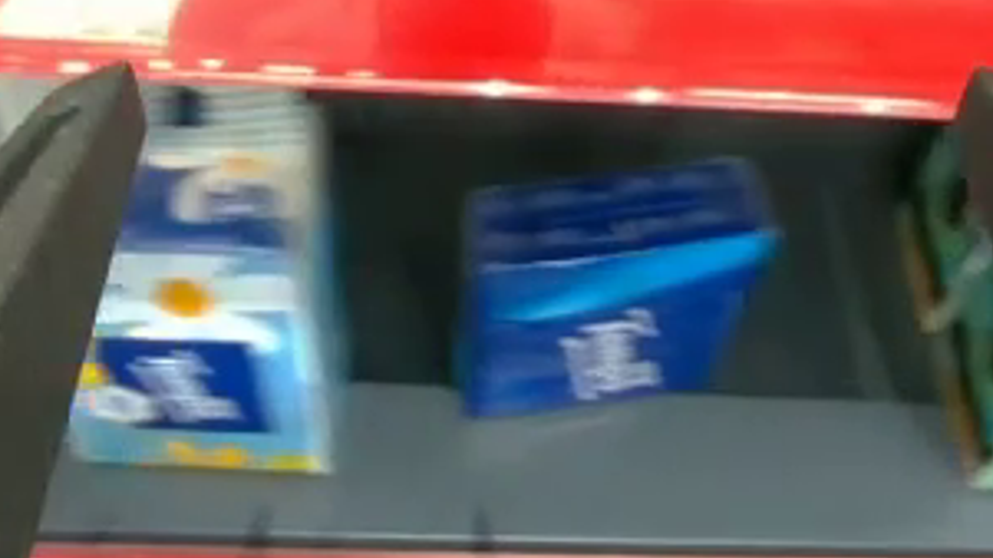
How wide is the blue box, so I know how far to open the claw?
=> 15.3cm
